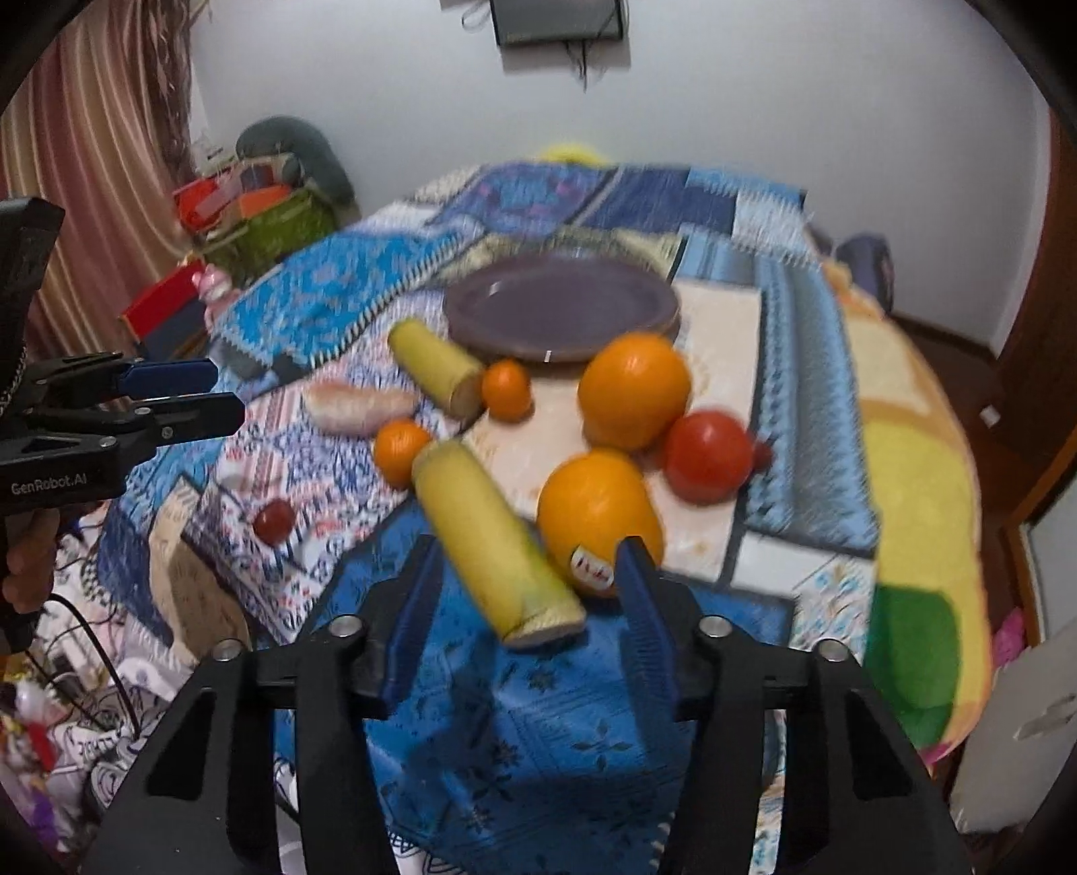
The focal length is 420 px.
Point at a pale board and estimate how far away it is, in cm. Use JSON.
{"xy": [721, 337], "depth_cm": 29.4}
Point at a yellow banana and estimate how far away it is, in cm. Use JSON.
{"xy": [495, 539], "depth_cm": 17.0}
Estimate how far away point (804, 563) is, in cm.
16.9
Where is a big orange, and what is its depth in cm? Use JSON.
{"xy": [633, 391], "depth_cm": 20.2}
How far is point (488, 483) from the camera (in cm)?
19.2
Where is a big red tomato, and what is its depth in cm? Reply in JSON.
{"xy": [707, 458], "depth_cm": 19.1}
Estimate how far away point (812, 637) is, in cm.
14.8
